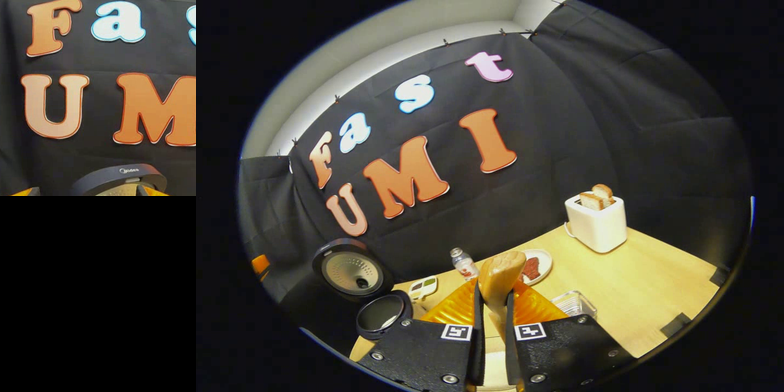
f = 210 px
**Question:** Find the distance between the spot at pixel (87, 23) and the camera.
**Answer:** About 85.4 centimeters.

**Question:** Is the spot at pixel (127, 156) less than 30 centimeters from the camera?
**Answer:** No.

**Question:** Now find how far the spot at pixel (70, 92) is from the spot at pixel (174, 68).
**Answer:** About 44.0 centimeters.

